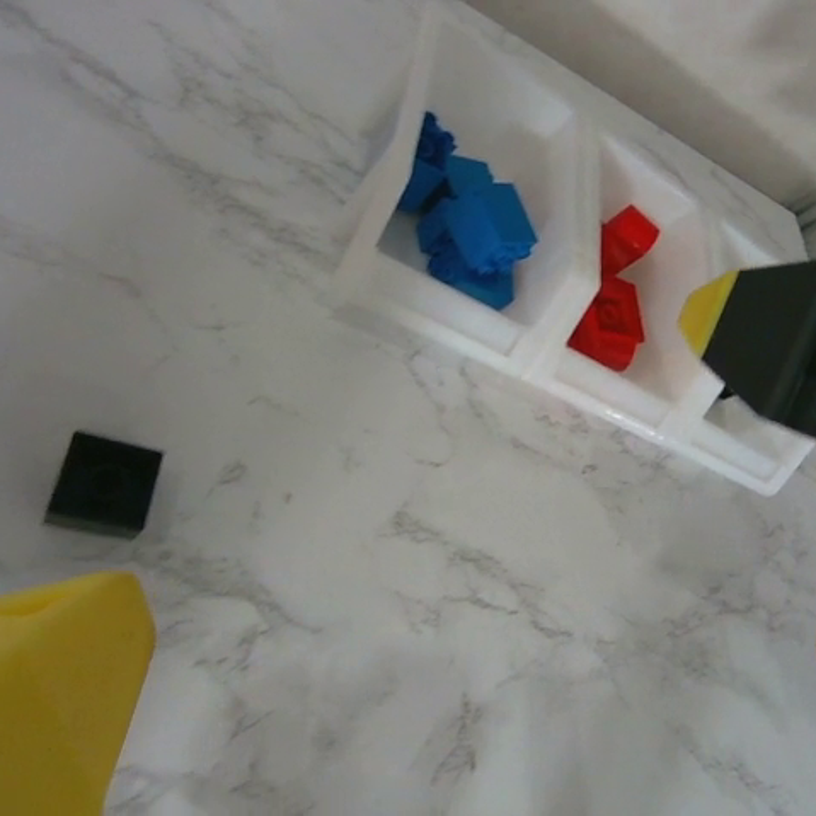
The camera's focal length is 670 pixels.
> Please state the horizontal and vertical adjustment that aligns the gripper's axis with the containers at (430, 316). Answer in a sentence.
Move 1.2 inches left and 2.3 inches down.
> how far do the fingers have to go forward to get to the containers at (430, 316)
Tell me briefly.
Roughly 10.2 inches.
